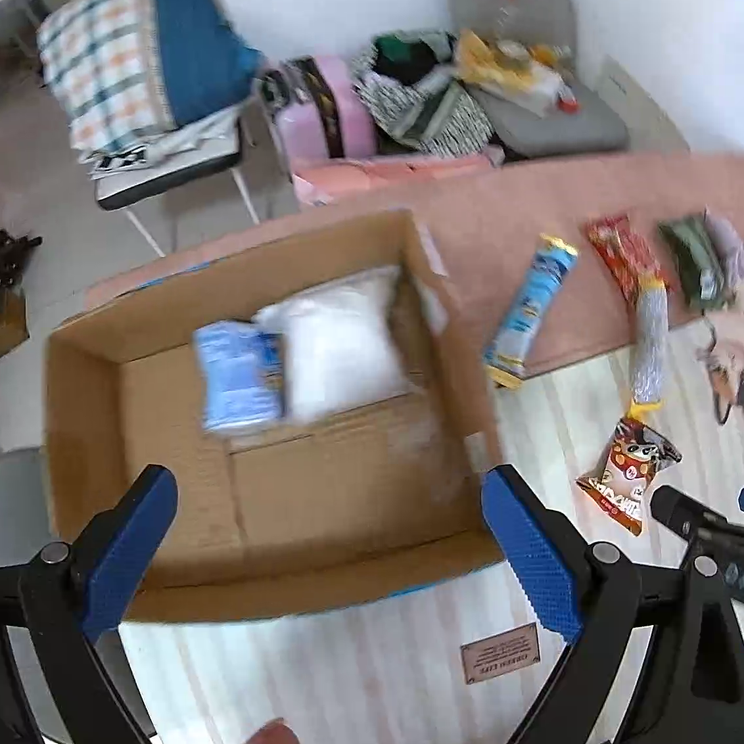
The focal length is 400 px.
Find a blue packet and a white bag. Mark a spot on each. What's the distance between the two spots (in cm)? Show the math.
Blue packet: at (236, 384), depth ≈ 33.1 cm
White bag: at (342, 351), depth ≈ 30.5 cm
Difference across the image ≈ 9.1 cm
Depth difference = 33.1 − 30.5 = 2.6 cm
Total distance = √(difference across the image² + depth difference²) = √(9.1² + 2.6²) = 9.5 cm
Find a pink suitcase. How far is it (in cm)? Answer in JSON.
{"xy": [325, 117], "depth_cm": 81.5}
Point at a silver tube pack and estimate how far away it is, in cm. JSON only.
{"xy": [651, 354], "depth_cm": 29.3}
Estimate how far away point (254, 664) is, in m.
0.293
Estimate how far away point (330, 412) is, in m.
0.312
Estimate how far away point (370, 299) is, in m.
0.320
